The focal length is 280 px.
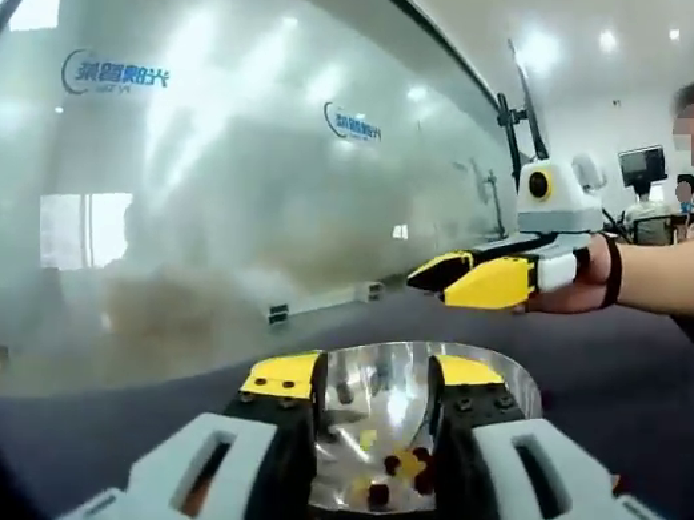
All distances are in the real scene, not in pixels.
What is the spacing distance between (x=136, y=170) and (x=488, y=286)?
0.504 metres

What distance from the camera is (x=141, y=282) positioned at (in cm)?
37.1

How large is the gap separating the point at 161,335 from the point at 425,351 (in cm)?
41.9

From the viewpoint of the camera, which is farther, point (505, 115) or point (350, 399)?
point (505, 115)

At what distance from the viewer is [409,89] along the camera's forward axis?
1.026 metres

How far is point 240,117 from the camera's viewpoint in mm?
498

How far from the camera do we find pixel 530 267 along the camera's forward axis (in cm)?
14.0

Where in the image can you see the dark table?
(626, 382)

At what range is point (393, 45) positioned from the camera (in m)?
0.951

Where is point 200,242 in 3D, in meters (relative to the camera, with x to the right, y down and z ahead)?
(-0.263, -0.027, 0.455)

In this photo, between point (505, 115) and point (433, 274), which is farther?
point (505, 115)

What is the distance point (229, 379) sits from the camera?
0.407 meters

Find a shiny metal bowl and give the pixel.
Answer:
(393, 415)

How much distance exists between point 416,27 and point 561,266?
1659mm

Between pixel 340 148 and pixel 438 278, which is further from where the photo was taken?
pixel 340 148

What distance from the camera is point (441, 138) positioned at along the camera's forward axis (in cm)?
124.8

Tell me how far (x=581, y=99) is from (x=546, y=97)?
1.635ft

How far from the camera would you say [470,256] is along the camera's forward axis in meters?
0.194

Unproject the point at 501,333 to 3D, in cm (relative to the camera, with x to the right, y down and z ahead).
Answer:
(28.1, 14.1, 45.2)
